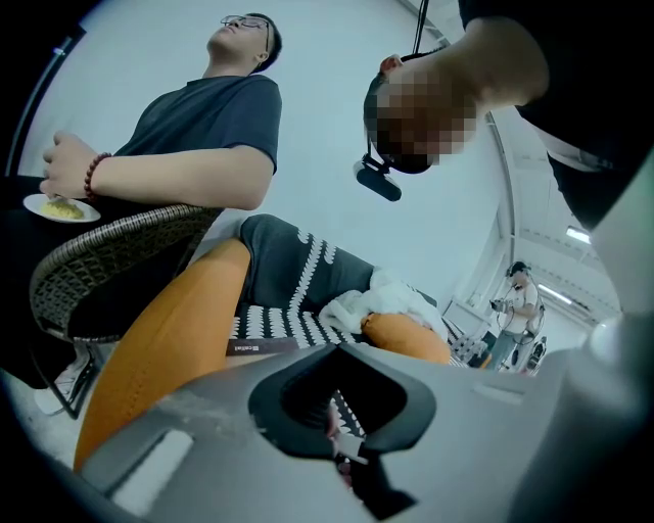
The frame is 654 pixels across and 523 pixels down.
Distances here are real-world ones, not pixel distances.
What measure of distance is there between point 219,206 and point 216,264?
105mm

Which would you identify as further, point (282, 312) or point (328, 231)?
point (328, 231)

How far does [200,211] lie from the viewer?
18.4 cm

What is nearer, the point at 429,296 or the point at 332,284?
the point at 332,284

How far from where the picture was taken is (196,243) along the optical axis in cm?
23.9

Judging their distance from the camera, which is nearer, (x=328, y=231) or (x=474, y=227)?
(x=328, y=231)

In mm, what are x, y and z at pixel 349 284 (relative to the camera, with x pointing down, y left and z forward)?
(77, -64, 669)

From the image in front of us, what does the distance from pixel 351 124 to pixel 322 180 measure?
11.25 inches

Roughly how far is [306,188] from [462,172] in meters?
1.195

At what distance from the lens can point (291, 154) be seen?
483 mm

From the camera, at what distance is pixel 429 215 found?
0.858 metres

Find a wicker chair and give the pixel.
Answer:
(134, 255)

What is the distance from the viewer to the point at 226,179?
0.563 feet

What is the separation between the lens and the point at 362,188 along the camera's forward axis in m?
0.632

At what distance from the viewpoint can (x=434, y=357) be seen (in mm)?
443

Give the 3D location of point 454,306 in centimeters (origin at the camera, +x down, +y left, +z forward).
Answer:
(41.8, -123.3, 136.7)

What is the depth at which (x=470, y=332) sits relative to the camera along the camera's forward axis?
3.770ft

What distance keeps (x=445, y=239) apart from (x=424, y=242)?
0.263 meters
